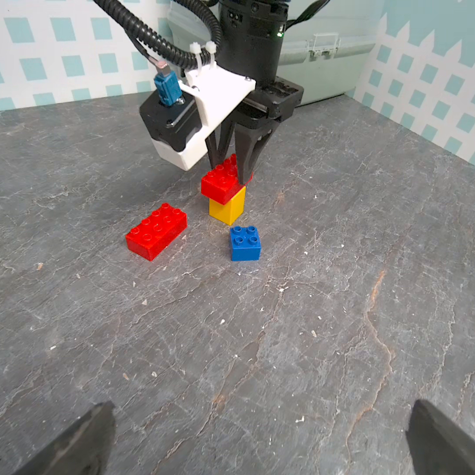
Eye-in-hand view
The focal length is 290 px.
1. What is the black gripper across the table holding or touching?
It is gripping a red toy brick that sits on top of a yellow one.
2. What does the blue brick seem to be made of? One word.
Plastic
3. Within 3 cm, is the end effector aimed at the yellow square plastic brick @ (226, 207)? Reply YES or NO.
NO
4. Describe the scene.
A black robot arm with a white bracket reaches down to some colourful toy bricks on a grey, stone-look surface. Red, yellow and blue bricks are in view. Behind are pale walls with a teal pattern and a light-coloured case.
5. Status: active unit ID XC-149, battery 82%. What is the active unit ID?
The unit ID is XC-149.
